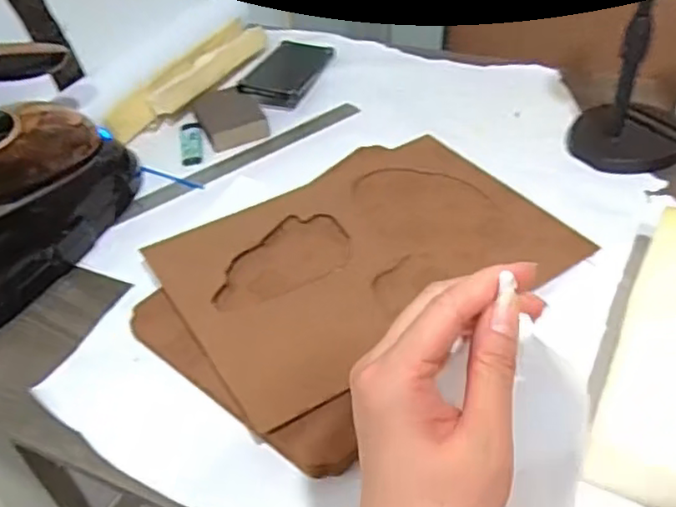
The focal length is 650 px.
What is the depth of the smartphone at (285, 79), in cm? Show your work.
Edges: (236, 87), (334, 50)
Real size parallel to the image plane ≈ 13.7 cm
Size in pixels = √((334 − 236)² + (87 − 50)²) = 105 px
Depth = focal length × real size ÷ size in pixels = 650 × 13.7 ÷ 105 = 84.8 cm
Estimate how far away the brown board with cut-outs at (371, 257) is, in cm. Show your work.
Edges: (250, 425), (587, 238)
Real size parallel to the image plane ≈ 34.9 cm
Size in pixels = √((587 − 250)² + (425 − 238)²) = 385 px
Depth = focal length × real size ÷ size in pixels = 650 × 34.9 ÷ 385 = 58.9 cm
